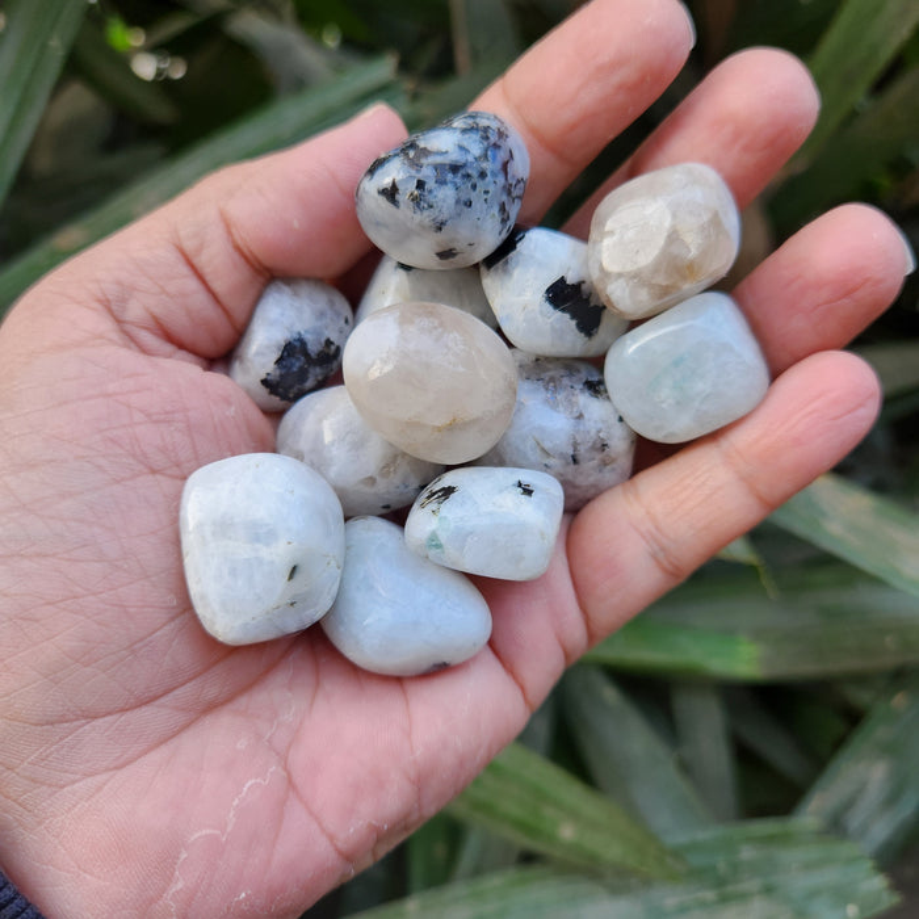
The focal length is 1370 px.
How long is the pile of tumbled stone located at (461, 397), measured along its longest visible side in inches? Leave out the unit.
4.4

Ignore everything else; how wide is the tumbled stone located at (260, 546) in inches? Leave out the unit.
1.0

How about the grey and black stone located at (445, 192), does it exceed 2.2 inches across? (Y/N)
N.

